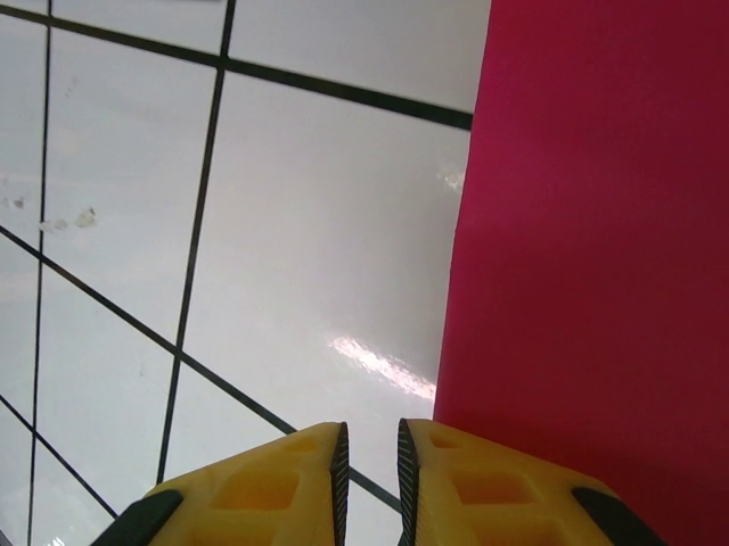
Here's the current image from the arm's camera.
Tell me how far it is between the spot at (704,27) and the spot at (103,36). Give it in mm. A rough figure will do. 179mm
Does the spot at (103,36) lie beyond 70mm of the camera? yes
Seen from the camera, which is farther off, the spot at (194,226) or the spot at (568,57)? the spot at (194,226)
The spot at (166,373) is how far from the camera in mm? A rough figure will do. 170mm
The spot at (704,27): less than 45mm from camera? no
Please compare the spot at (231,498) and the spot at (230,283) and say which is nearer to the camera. the spot at (231,498)
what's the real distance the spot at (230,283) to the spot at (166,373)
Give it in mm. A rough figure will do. 53mm
